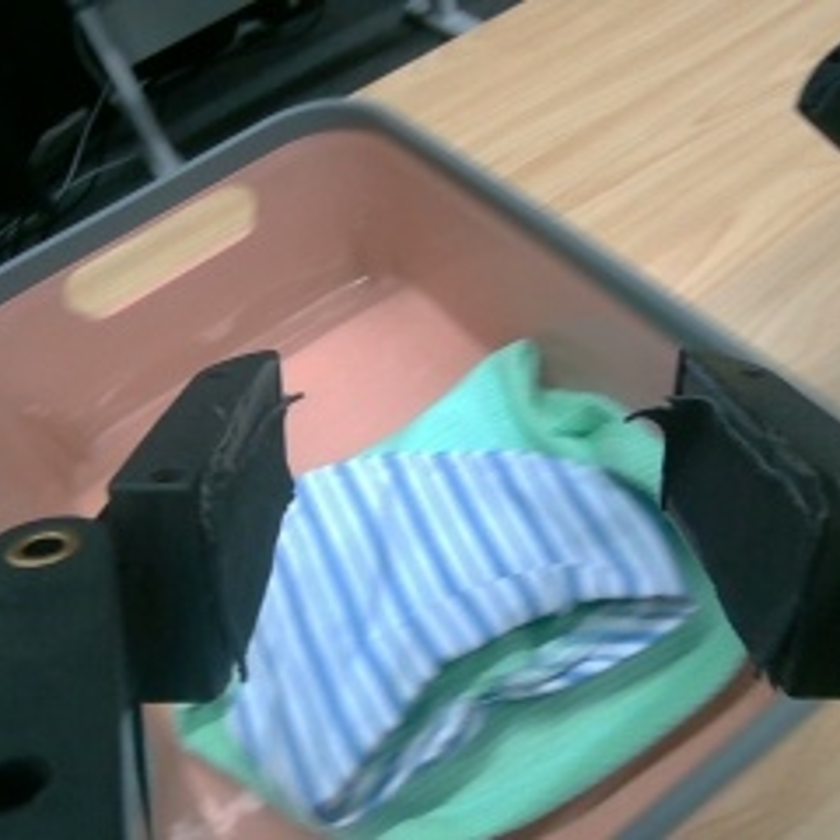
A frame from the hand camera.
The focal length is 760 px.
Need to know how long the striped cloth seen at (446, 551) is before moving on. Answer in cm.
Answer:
13.1
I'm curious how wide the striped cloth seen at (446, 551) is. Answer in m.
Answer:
0.089
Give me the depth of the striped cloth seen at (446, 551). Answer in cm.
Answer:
23.2
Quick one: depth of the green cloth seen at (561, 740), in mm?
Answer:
213
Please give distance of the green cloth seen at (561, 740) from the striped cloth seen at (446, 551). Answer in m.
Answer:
0.062
